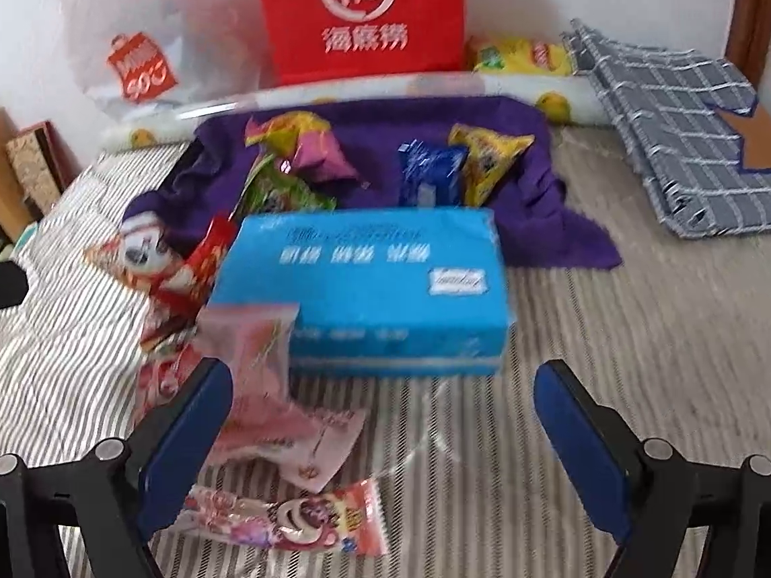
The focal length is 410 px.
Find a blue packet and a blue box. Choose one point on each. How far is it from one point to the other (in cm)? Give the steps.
Blue packet: pixel (430, 174), depth ≈ 29.6 cm
Blue box: pixel (377, 289), depth ≈ 20.2 cm
Offset across the image ≈ 8.3 cm
Depth offset = 29.6 − 20.2 = 9.4 cm
Total distance = √(offset across the image² + depth offset²) = √(8.3² + 9.4²) = 12.5 cm
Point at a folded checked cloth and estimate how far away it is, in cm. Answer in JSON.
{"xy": [693, 140], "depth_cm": 32.8}
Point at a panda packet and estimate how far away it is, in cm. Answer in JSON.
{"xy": [141, 248], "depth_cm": 23.5}
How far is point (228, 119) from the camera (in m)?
0.431
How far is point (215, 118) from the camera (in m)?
0.428
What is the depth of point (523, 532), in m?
0.158
